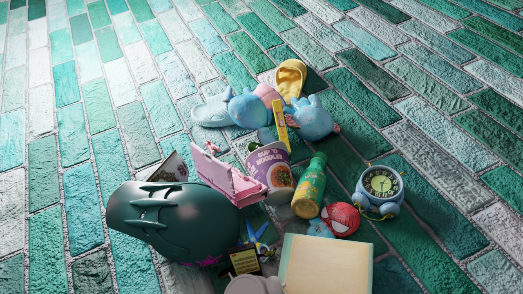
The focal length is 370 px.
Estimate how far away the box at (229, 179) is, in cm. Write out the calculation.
Edge pixels: (190, 146), (268, 194)
Physical span across the line of sight ≈ 23.1 cm
Span in pixels = √((268 - 190)² + (194 - 146)²) = 92 px
Distance from the camera = focal length × physical span / span in pixels = 370 × 23.1 / 92 = 92.9 cm
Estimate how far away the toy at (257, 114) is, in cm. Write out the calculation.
Edge pixels: (222, 101), (284, 101)
Physical span across the line of sight ≈ 18.4 cm
Span in pixels = 284 - 222 = 62 px
Distance from the camera = focal length × physical span / span in pixels = 370 × 18.4 / 62 = 109.8 cm
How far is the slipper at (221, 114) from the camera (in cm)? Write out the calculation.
Edge pixels: (190, 113), (269, 110)
Physical span across the line of sight ≈ 25.2 cm
Span in pixels = √((269 - 190)² + (113 - 110)²) = 79 px
Distance from the camera = focal length × physical span / span in pixels = 370 × 25.2 / 79 = 118.0 cm
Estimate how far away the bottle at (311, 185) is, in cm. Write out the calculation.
Edge pixels: (319, 151), (302, 218)
Physical span across the line of sight ≈ 17.5 cm
Span in pixels = √((319 - 302)² + (218 - 151)²) = 69 px
Distance from the camera = focal length × physical span / span in pixels = 370 × 17.5 / 69 = 93.8 cm
